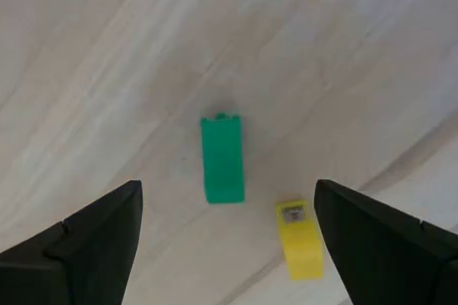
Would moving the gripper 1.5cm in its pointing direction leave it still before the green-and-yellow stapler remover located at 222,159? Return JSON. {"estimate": true}
